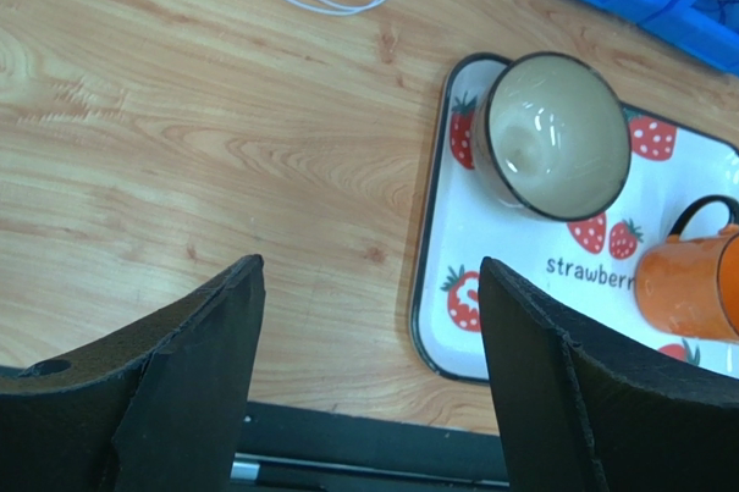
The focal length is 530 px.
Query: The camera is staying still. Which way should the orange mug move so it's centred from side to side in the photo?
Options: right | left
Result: left
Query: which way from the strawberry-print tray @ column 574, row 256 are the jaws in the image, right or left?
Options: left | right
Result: left
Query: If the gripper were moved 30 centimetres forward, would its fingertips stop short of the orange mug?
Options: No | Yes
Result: No
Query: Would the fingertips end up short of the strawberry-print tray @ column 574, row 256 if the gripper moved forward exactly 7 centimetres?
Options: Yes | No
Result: Yes
